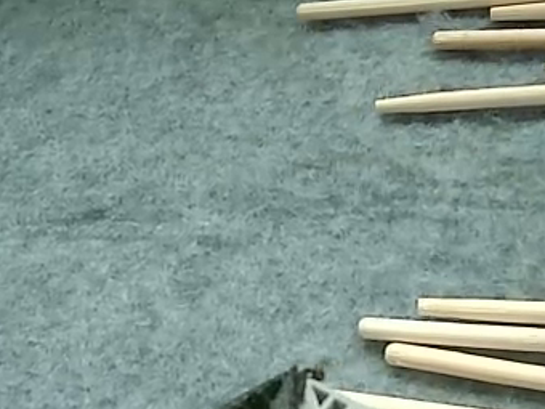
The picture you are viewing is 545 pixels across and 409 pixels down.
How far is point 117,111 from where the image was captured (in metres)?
0.26

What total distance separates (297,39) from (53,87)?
3.61 inches

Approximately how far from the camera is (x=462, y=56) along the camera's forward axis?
224 mm

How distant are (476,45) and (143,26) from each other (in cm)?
12.4

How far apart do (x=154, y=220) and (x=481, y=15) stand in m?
0.12

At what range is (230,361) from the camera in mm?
192

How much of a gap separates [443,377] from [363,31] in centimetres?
12.2

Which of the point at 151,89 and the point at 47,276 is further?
the point at 151,89

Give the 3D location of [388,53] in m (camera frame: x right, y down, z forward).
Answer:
(0.037, -0.048, 0.234)

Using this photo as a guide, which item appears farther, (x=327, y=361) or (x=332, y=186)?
(x=332, y=186)

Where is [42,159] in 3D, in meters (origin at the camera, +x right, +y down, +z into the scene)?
(-0.078, -0.015, 0.256)

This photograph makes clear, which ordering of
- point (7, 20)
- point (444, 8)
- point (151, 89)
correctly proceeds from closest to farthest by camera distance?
1. point (444, 8)
2. point (151, 89)
3. point (7, 20)

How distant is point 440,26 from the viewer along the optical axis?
0.23 meters

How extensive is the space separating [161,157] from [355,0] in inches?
3.22

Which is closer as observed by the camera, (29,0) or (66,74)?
(66,74)

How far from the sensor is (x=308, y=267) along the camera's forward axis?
20.0cm

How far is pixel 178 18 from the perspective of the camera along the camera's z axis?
274mm

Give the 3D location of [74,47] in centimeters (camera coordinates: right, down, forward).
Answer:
(-7.3, -5.8, 28.3)

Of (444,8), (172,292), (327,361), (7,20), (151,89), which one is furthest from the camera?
(7,20)

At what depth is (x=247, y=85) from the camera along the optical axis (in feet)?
0.80

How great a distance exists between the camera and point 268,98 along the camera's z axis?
23.9 cm

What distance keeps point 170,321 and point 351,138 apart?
0.08 m

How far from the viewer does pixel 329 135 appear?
8.77 inches
